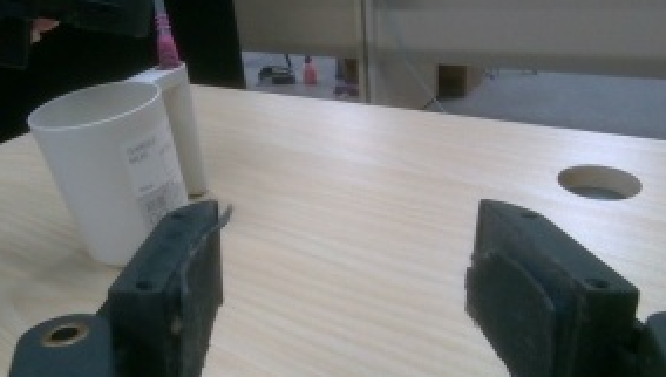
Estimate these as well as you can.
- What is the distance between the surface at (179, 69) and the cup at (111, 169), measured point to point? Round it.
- Roughly 0.09 m in a straight line.
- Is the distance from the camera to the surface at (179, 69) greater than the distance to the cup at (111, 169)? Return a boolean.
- True
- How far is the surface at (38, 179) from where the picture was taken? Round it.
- It's 0.43 m away.
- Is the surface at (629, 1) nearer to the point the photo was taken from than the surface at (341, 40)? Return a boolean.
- True
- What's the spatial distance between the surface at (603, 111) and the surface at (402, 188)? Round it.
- Around 2.01 m.
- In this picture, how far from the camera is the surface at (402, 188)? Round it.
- Depth: 0.37 m.
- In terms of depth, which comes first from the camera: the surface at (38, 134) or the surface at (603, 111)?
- Looks like the surface at (38, 134).
